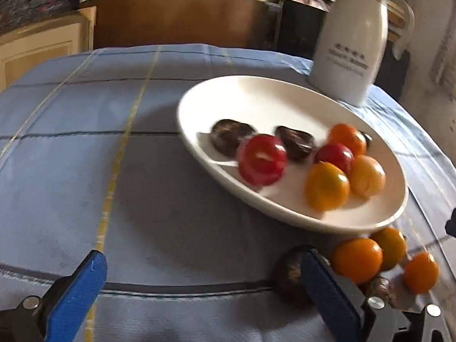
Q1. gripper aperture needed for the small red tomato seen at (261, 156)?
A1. 3.7 cm

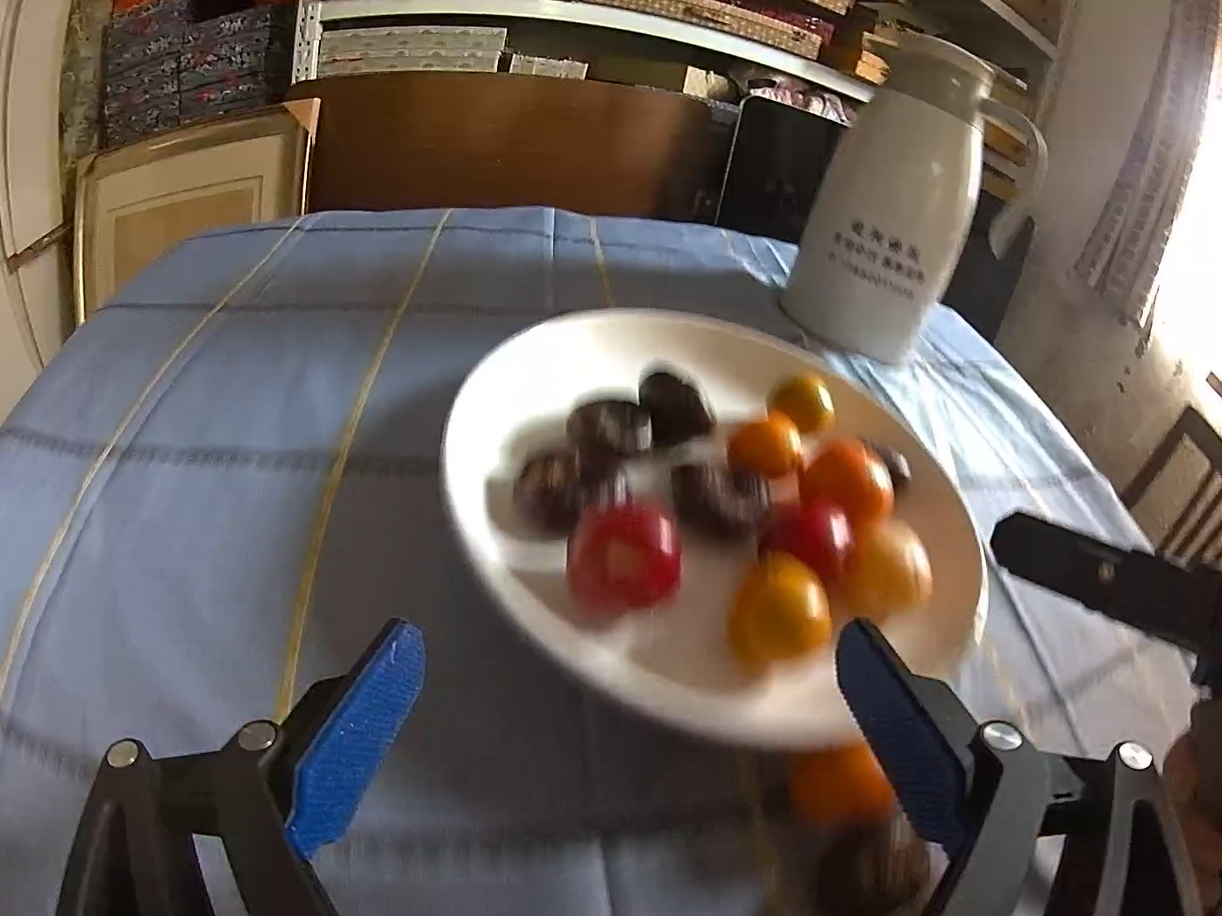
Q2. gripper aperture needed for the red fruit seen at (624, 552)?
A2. 3.7 cm

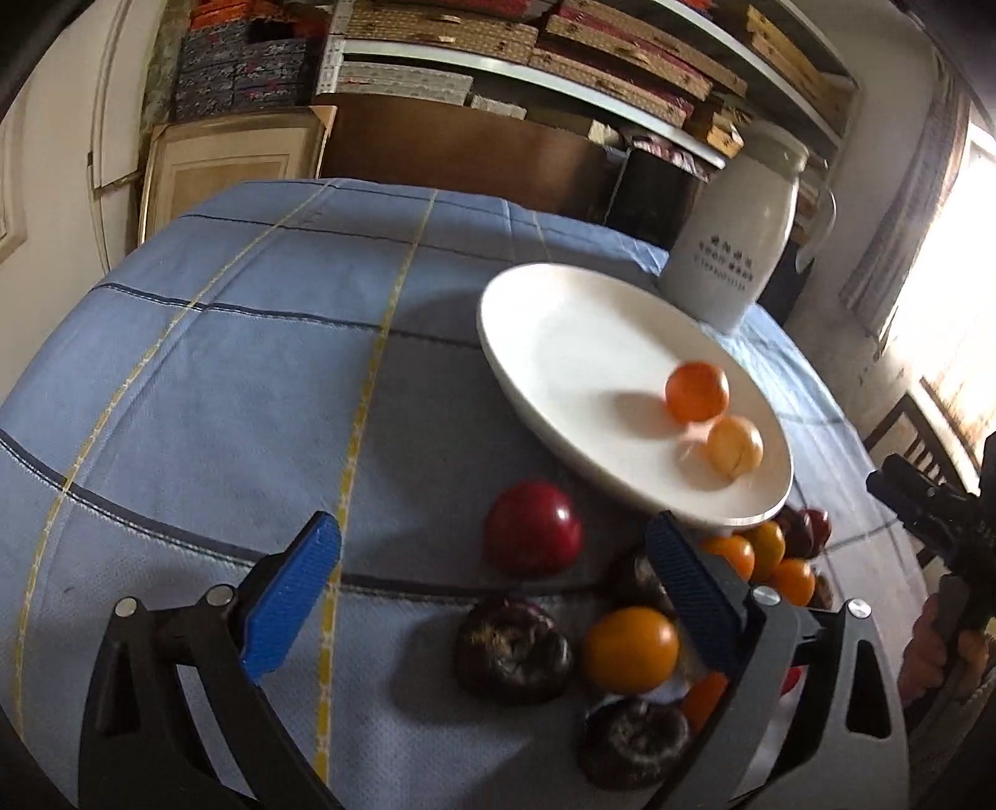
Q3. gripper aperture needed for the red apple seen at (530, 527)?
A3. 3.9 cm

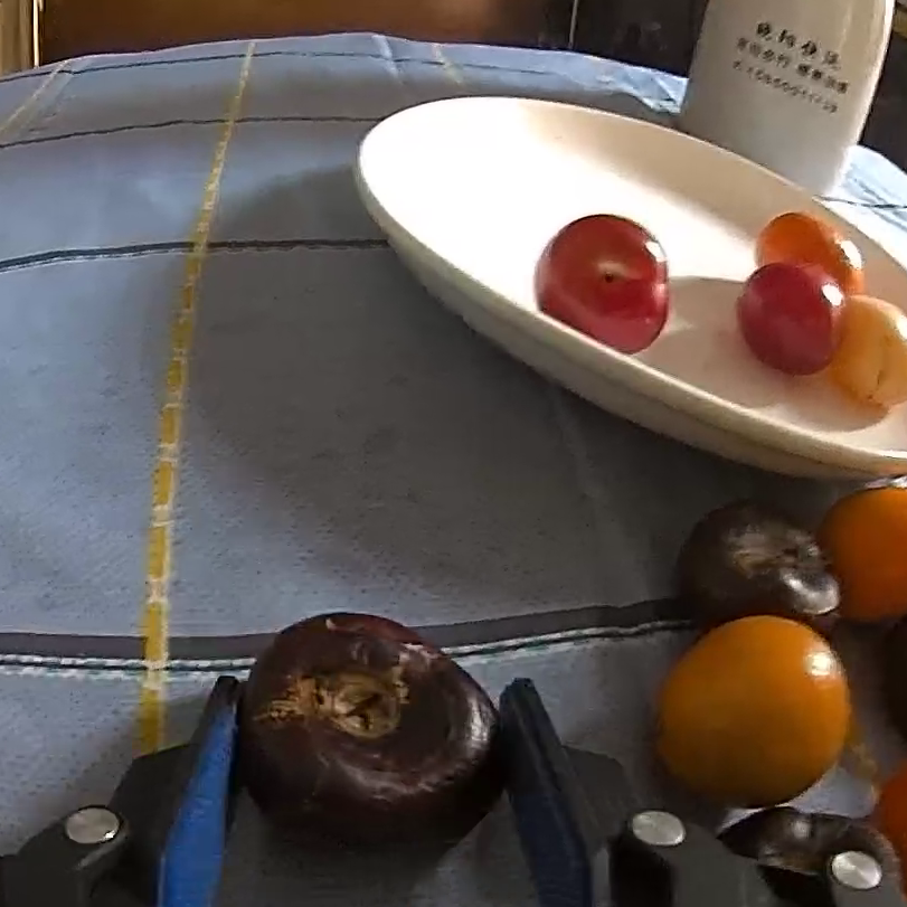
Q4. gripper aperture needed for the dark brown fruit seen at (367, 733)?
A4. 4.1 cm

